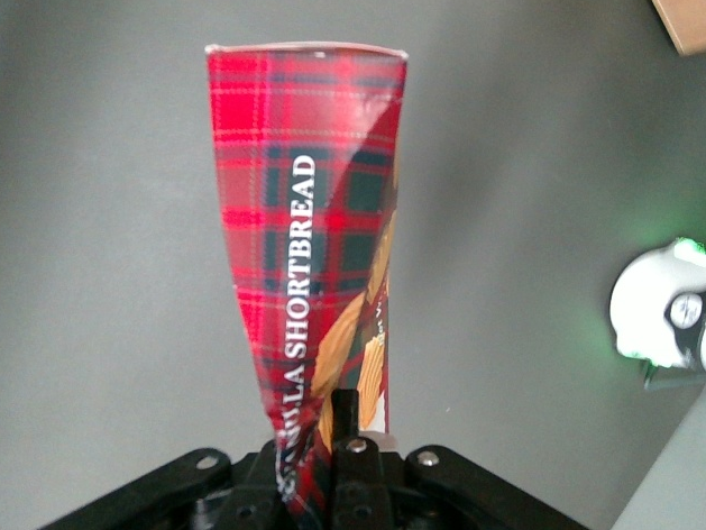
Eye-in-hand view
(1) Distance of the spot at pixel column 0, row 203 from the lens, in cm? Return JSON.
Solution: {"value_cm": 51}
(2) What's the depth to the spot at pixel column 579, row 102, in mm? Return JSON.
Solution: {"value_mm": 565}
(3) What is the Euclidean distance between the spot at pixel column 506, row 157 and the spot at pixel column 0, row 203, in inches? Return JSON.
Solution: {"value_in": 25}
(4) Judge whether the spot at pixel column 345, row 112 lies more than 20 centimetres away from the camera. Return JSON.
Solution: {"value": false}
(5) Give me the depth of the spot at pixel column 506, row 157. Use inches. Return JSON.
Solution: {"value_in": 23}
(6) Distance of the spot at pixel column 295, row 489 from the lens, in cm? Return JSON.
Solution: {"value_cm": 9}
